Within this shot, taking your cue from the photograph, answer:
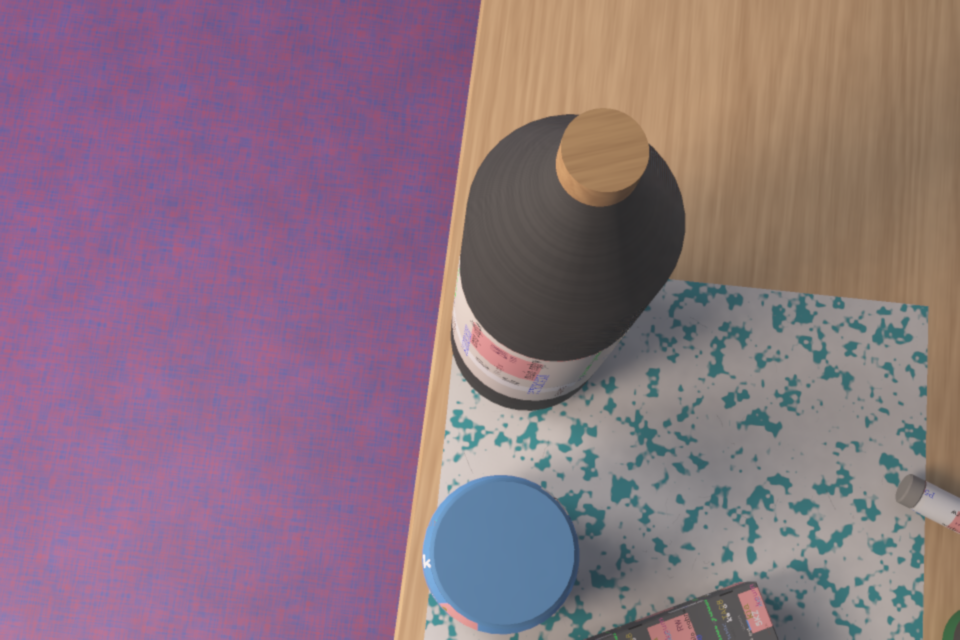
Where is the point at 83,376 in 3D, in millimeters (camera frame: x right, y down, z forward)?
(-419, 60, 1330)

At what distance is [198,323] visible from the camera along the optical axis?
134.8cm

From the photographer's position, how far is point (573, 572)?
599 millimetres

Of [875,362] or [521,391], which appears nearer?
[521,391]

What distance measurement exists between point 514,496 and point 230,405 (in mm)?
779

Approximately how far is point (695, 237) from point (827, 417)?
0.425ft

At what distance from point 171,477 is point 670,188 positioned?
93.7 cm

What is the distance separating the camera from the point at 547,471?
712 mm

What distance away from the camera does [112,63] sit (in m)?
1.406

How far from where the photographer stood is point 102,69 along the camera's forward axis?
140.4 centimetres

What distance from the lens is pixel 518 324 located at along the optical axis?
20.31 inches

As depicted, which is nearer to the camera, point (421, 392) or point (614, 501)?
point (614, 501)

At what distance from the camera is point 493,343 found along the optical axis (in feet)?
1.893

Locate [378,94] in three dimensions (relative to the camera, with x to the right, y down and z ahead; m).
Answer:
(-0.114, -0.253, 1.414)

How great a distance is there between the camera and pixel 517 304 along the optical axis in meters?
0.491

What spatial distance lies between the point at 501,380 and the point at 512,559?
0.095 m

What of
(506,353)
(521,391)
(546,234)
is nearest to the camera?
(546,234)
